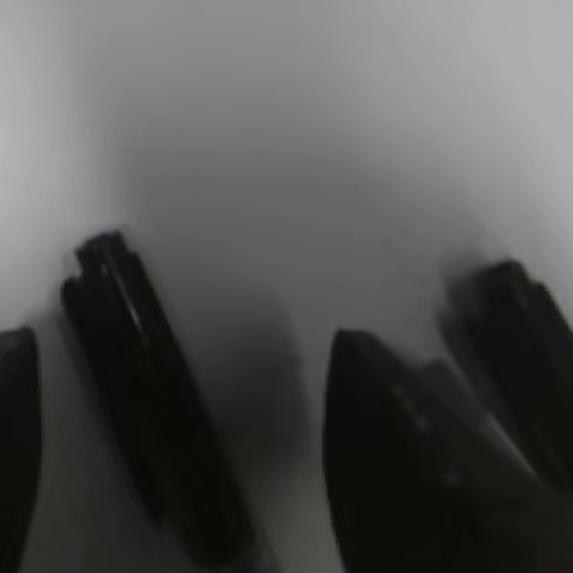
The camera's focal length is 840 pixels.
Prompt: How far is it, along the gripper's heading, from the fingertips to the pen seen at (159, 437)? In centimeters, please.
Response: Around 0.8 centimeters forward.

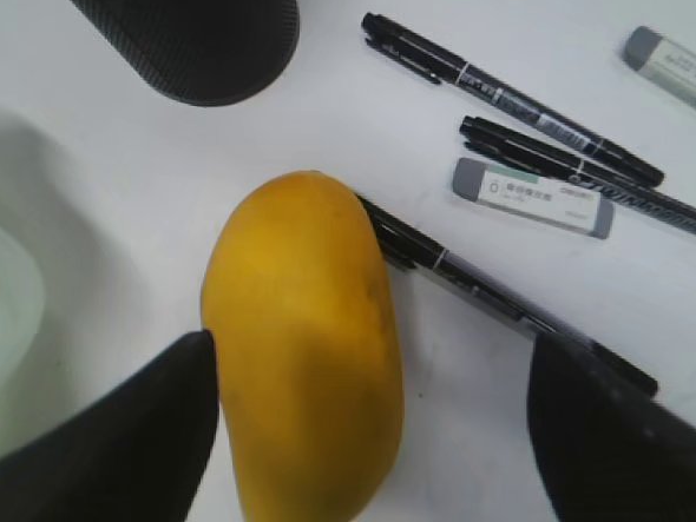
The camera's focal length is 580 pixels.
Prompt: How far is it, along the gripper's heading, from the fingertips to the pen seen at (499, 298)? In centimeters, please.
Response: Around 9.9 centimeters forward.

